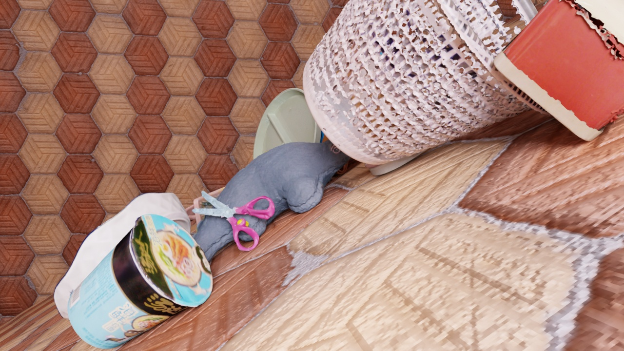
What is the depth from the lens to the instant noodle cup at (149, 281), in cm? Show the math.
Opposite edges: (188, 232), (88, 343)
Physical span across the line of sight ≈ 15.9 cm
Span in the image = √((188 − 88)² + (343 − 232)²) = 149 px
Focal length ≈ 450 px
Distance = focal length × physical span ÷ span in the image = 450 × 15.9 ÷ 149 = 48.0 cm
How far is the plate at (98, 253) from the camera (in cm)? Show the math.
Opposite edges: (53, 293), (181, 203)
Physical span across the line of sight ≈ 21.1 cm
Span in the image = √((181 − 53)² + (293 − 203)²) = 156 px
Distance = focal length × physical span ÷ span in the image = 450 × 21.1 ÷ 156 = 60.9 cm
